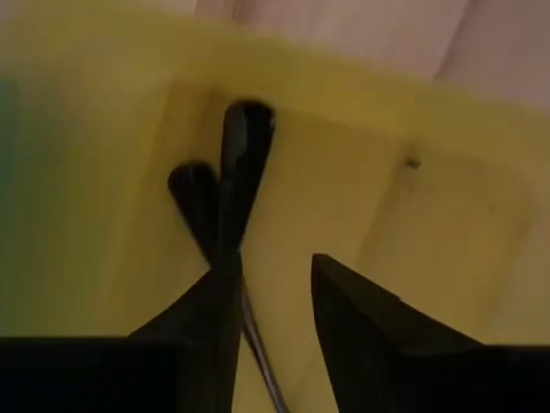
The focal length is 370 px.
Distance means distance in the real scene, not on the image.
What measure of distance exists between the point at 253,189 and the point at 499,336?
0.129 metres

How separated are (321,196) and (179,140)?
62 millimetres

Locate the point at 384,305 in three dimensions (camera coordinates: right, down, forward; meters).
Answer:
(0.022, 0.020, 0.075)

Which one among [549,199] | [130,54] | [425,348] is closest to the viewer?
[425,348]

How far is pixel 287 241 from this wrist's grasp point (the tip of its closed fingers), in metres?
0.047

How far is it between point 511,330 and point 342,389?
0.126 meters

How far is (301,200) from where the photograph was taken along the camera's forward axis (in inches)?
6.05

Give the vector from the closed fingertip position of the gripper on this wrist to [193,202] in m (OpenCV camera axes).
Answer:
(-0.036, -0.022, 0.038)

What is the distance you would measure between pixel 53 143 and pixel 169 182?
4.9 centimetres

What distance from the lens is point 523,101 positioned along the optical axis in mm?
151

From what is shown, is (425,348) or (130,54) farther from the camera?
(130,54)

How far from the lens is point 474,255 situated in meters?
0.163

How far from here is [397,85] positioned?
14.7cm

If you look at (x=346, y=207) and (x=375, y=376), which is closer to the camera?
(x=375, y=376)

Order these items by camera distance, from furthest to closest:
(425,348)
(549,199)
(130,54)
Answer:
1. (549,199)
2. (130,54)
3. (425,348)

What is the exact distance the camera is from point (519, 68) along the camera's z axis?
14.8 centimetres

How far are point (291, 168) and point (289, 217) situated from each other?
20 mm

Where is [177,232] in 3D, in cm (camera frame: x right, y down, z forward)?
(-4.1, 1.1, 15.3)

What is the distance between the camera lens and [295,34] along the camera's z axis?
141 millimetres

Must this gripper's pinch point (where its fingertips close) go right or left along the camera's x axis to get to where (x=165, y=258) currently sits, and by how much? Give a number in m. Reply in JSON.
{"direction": "left", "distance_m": 0.050}

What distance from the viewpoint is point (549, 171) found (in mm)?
157

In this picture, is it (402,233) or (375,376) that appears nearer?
(375,376)

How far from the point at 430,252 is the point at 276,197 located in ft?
0.229

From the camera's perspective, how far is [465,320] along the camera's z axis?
0.553 feet

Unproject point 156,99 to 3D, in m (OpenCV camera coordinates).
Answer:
(-0.047, -0.042, 0.143)

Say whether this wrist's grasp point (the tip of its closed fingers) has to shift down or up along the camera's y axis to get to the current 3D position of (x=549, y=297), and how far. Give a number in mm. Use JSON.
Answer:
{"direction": "down", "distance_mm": 20}

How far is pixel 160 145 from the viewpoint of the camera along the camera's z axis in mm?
146
